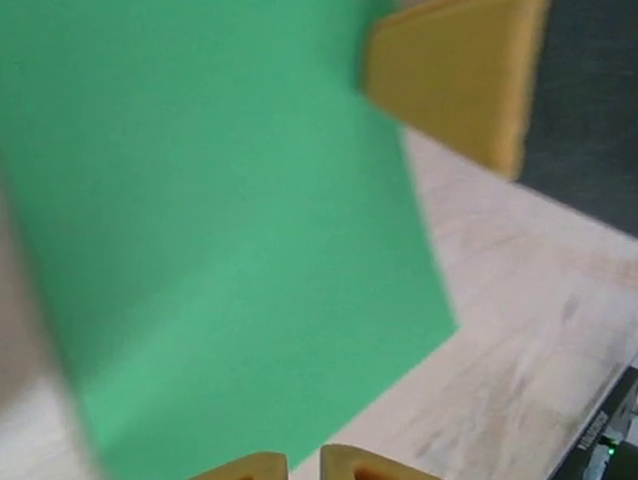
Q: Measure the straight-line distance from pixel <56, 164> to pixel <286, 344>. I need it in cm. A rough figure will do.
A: 7 cm
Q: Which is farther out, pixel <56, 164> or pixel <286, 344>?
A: pixel <286, 344>
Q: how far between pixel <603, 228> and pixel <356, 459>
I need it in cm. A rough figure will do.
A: 29 cm
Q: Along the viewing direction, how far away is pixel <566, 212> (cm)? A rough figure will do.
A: 28 cm
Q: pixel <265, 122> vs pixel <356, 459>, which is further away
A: pixel <265, 122>
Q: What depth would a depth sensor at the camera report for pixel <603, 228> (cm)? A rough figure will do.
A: 33 cm
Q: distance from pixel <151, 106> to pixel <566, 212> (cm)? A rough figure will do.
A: 22 cm
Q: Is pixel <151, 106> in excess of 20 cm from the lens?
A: no
